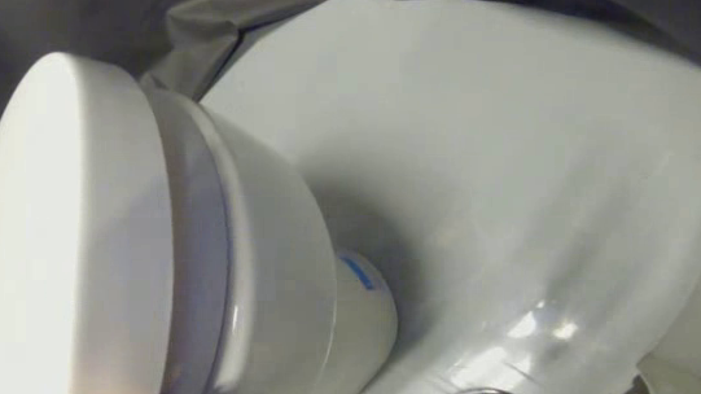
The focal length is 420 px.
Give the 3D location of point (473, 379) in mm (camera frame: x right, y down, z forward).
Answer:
(177, 242, 467)

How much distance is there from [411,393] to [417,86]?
490 millimetres

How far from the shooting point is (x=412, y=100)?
618mm

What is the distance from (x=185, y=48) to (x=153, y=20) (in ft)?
0.365

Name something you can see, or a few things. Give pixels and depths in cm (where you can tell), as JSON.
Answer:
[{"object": "toilet bowl", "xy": [268, 275]}, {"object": "toilet lid", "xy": [61, 288]}, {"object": "pale floor", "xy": [508, 171], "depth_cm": 52.0}]

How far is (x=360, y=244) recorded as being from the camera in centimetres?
59.8

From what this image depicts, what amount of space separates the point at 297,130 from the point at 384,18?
0.288m

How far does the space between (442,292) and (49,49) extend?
2.991 ft

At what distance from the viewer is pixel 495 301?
48.7 cm

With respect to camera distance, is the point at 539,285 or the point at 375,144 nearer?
the point at 539,285

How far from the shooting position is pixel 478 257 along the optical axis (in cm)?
51.4

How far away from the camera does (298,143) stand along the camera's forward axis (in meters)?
0.703

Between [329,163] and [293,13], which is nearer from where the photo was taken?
[329,163]

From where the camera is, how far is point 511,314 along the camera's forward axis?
472 millimetres

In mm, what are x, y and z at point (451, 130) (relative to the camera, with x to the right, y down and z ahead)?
(150, -108, 575)

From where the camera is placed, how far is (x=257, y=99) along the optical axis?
2.571ft

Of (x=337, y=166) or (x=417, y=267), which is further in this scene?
(x=337, y=166)

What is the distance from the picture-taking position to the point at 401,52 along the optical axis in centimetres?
64.7
